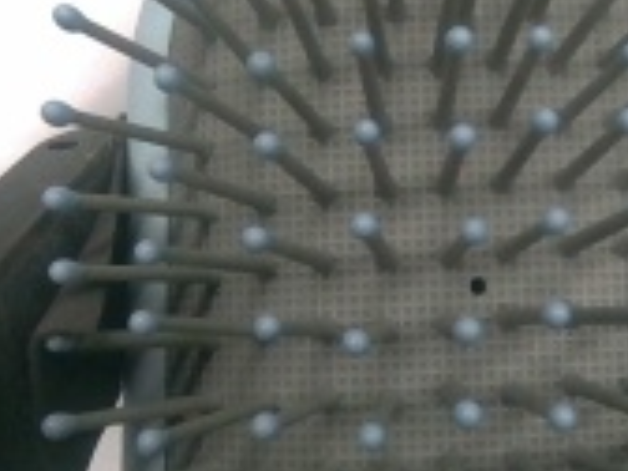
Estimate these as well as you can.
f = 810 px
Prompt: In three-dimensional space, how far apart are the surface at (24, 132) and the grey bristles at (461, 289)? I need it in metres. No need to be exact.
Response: Approx. 0.11 metres

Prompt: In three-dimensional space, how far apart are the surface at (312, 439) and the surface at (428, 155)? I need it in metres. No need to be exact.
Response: Approx. 0.04 metres

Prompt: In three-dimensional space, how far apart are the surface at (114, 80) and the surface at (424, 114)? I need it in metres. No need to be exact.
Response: Approx. 0.09 metres

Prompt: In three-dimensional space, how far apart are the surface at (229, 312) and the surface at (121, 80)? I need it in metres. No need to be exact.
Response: Approx. 0.09 metres

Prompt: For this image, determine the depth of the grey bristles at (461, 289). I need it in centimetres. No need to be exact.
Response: Approx. 9 centimetres

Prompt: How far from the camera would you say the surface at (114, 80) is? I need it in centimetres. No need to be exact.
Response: Approx. 16 centimetres

